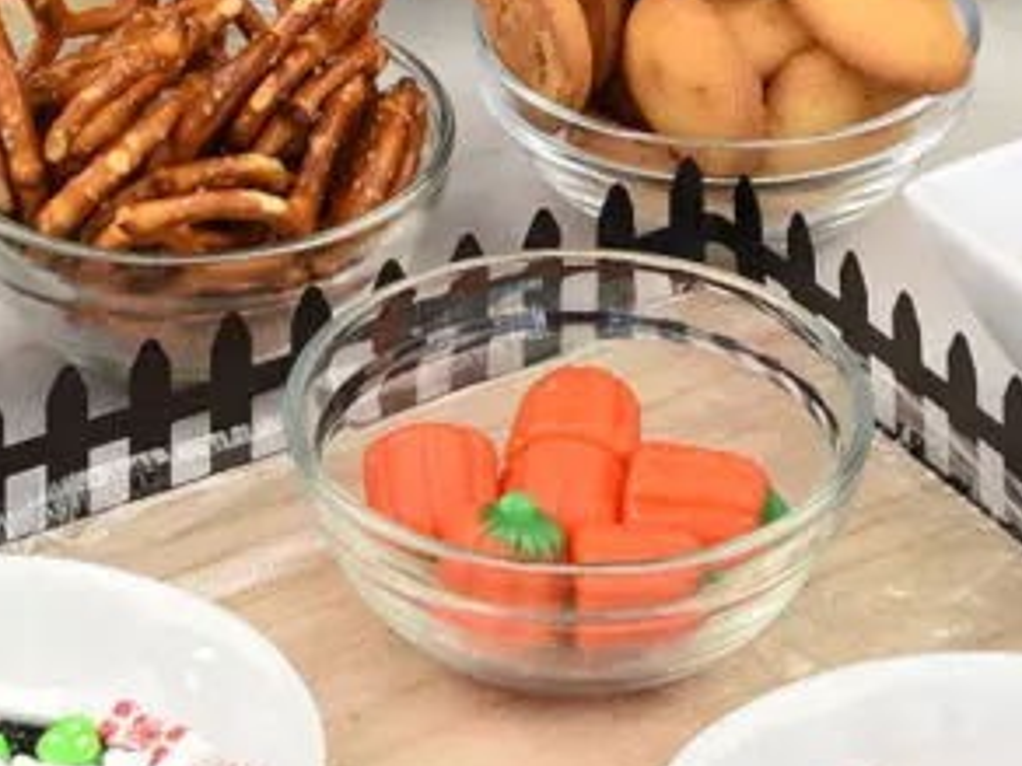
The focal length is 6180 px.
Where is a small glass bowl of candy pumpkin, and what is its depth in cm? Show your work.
Position in the image: (575, 459)
Endpoints: (295, 459), (862, 459)
Apparent size = 862 - 295 = 567 px
Physical size ~ 11.0 cm
Distance = focal length * physical size / apparent size = 6180 * 11.0 / 567 = 119.9 cm
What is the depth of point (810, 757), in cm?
112.4
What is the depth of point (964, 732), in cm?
113.3
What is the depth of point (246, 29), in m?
1.311
